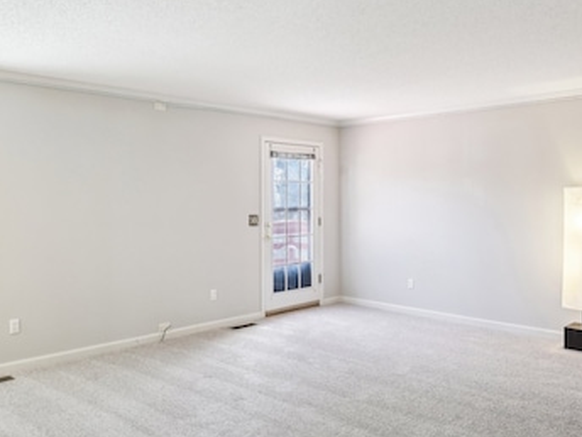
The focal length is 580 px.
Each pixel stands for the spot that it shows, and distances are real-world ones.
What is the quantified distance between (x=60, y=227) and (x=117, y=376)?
4.53 ft

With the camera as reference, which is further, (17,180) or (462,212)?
(462,212)

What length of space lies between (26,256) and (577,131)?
5.13m

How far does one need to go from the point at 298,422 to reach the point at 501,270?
3.27 meters

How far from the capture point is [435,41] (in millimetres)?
3727

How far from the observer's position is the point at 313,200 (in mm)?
7400

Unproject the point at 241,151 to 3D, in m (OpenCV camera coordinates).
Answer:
(-0.55, -0.76, 6.54)

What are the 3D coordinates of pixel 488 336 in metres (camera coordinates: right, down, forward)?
(1.98, 1.17, 5.79)

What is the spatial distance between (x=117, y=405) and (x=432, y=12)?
3.26 m

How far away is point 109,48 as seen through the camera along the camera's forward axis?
3.98m

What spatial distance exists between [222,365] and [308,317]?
6.42 feet

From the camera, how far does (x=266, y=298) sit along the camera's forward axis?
688 centimetres

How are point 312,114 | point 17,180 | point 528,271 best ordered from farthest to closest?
point 312,114 → point 528,271 → point 17,180

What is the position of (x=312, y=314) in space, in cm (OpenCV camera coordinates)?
(26, 112, 697)

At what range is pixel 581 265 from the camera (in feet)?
17.0

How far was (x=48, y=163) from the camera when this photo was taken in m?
5.05

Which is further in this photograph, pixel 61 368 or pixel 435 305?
pixel 435 305

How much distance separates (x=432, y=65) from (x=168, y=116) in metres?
2.78

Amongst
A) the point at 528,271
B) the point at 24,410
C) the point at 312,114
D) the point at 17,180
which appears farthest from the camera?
the point at 312,114

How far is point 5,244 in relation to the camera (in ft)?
15.9

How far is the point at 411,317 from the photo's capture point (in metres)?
6.75

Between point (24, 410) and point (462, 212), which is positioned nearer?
point (24, 410)

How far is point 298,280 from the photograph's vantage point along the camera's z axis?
24.0 ft
